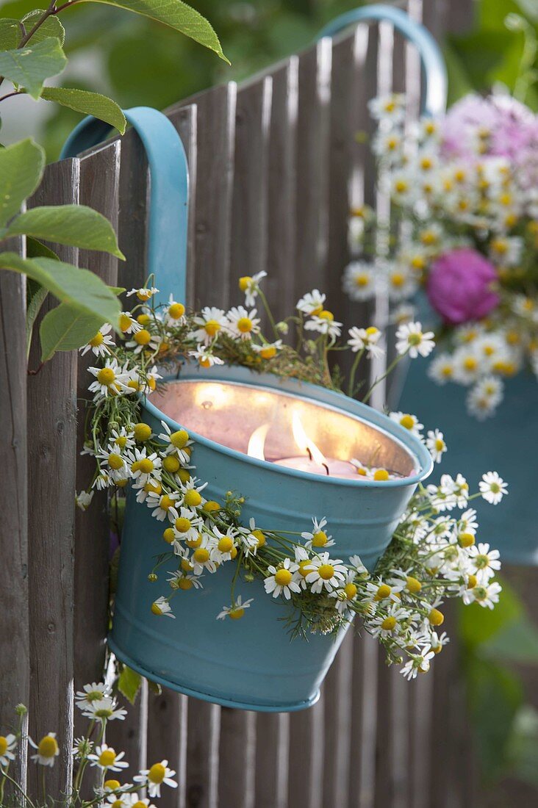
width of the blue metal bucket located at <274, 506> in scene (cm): 16
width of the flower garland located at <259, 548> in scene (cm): 23
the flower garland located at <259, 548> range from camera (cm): 64
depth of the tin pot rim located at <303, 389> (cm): 73
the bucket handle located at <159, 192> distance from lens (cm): 71
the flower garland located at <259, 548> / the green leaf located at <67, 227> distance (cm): 18
